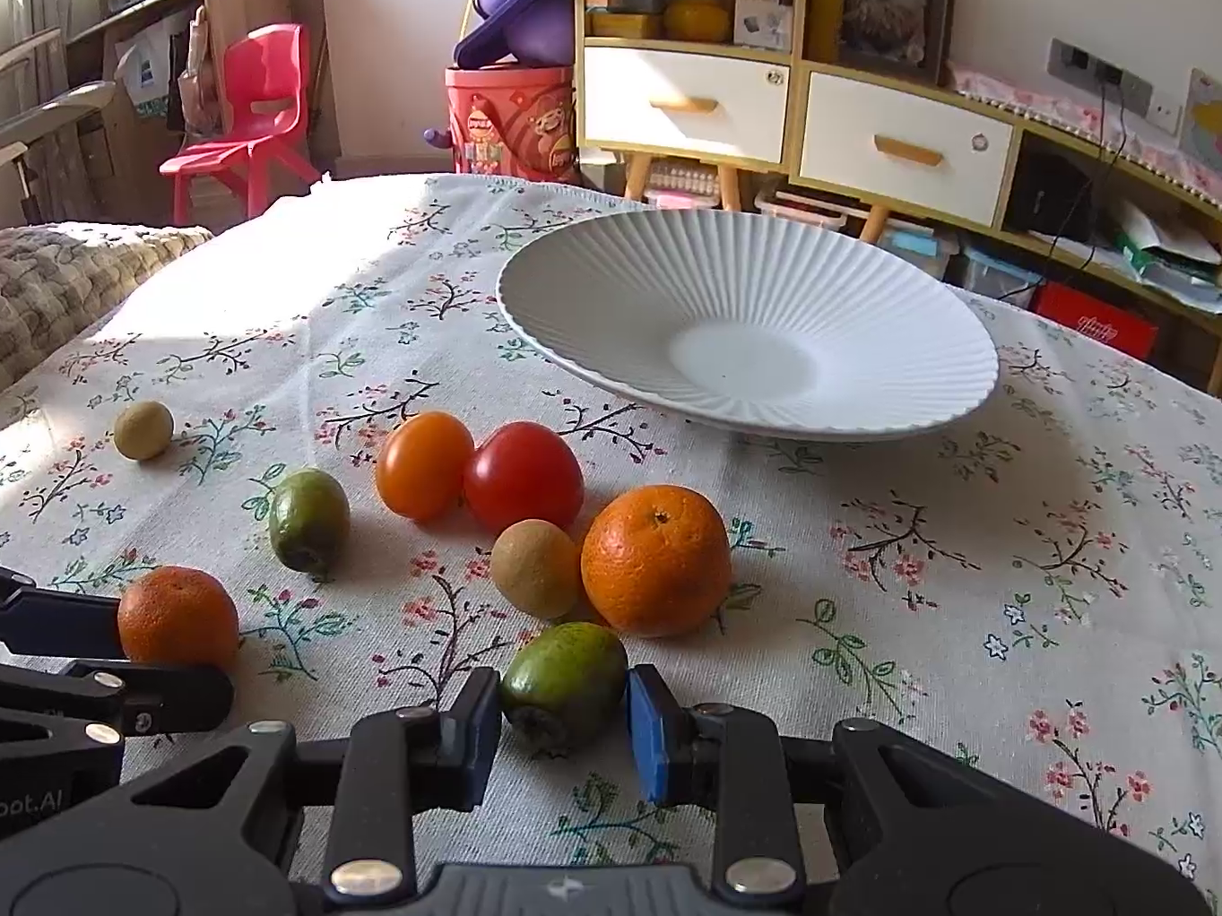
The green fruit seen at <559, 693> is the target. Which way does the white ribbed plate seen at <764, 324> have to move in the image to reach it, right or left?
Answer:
left
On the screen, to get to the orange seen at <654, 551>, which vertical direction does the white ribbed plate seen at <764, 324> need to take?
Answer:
down
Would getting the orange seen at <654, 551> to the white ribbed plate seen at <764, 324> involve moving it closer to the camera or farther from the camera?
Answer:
farther
